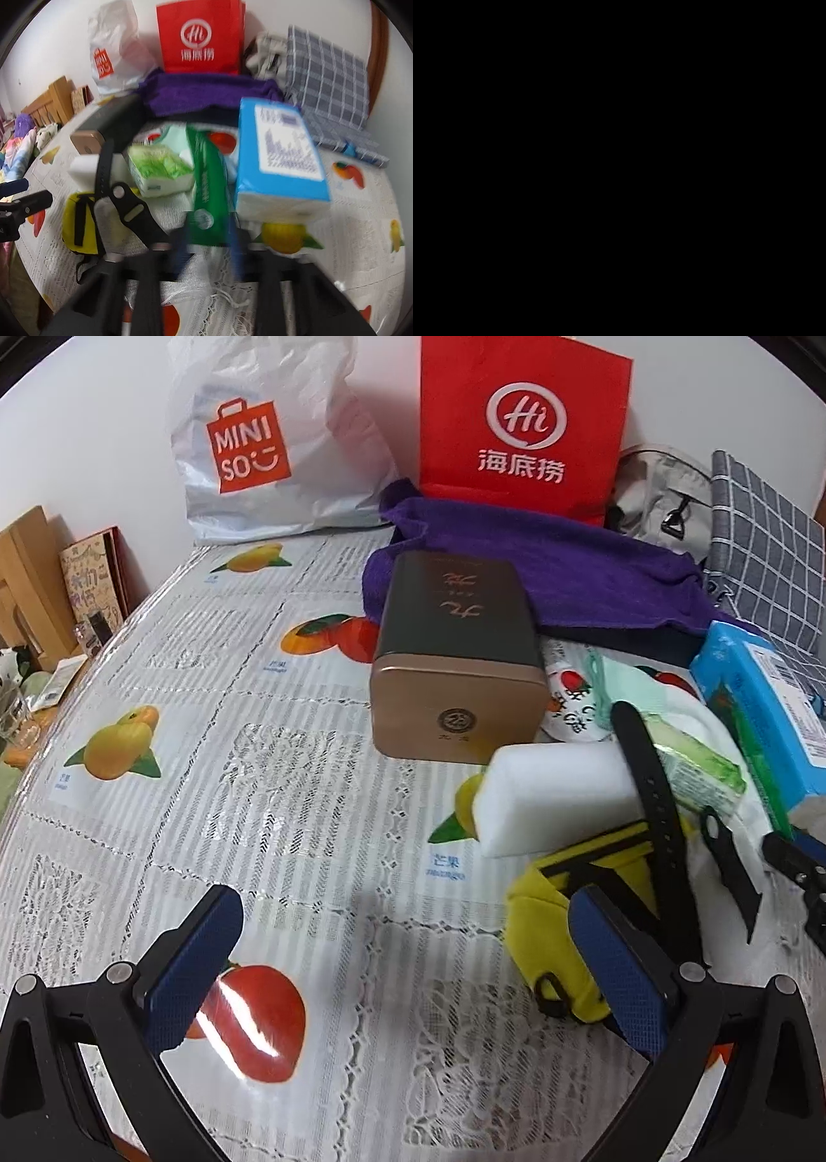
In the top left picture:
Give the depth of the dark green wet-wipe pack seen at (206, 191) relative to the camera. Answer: Its depth is about 5.2 in.
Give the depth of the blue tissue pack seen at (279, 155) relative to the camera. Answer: Its depth is about 5.3 in.
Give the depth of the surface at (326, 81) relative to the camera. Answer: Its depth is about 9.7 in.
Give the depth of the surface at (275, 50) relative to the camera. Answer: Its depth is about 11.2 in.
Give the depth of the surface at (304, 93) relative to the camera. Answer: Its depth is about 10.9 in.
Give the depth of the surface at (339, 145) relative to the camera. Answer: Its depth is about 8.2 in.
